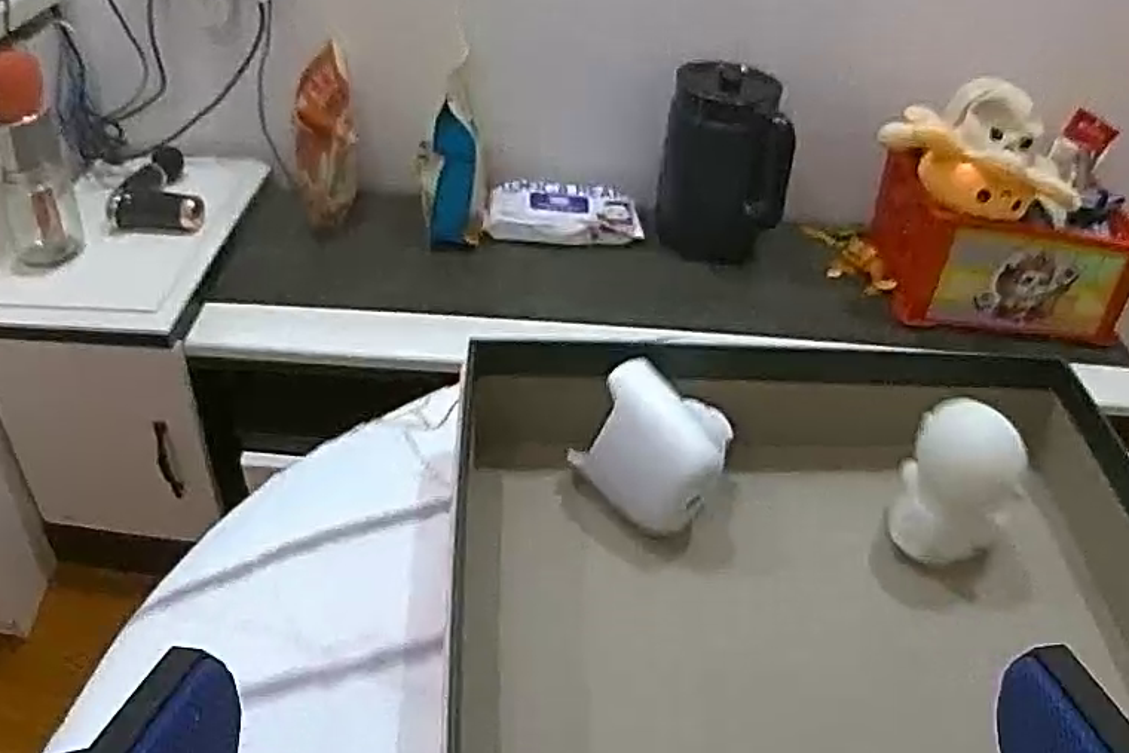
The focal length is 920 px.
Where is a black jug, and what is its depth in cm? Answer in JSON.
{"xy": [727, 134], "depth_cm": 102.0}
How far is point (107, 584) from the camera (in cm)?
113.9
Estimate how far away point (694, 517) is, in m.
0.37
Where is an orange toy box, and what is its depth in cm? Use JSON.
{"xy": [1033, 281], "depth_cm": 104.0}
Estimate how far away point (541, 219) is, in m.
1.12
